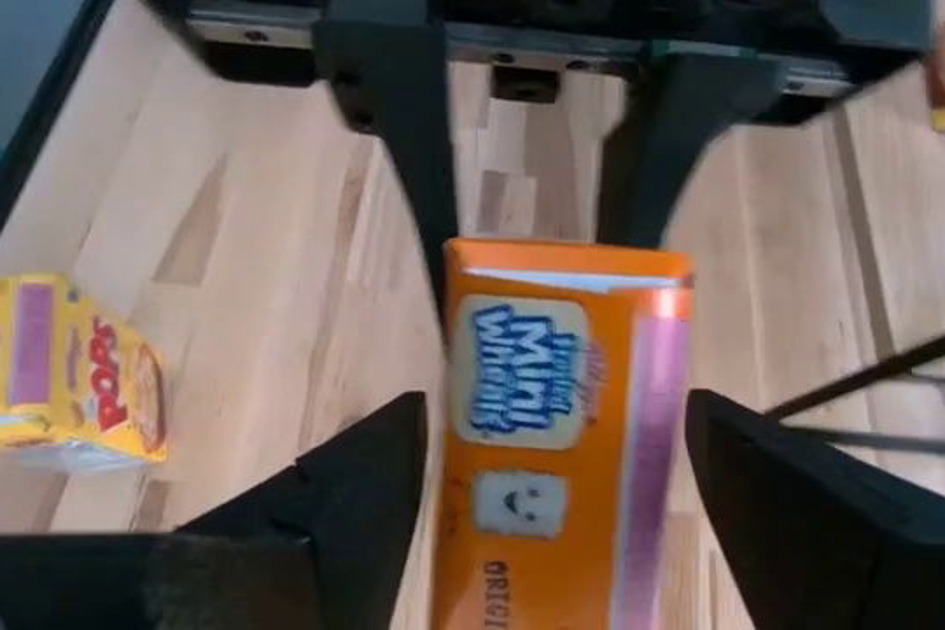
Determine the axial distance between the fingertips and the box at (53,396).
For the fingertips to be even with the box at (53,396), the arm must advance 11.4 centimetres.
Tell me the sideways distance I'd have to cover to line up with the box at (53,396).
Centering the tool tip on the box at (53,396) calls for a sideways translation of 20.4 centimetres left.
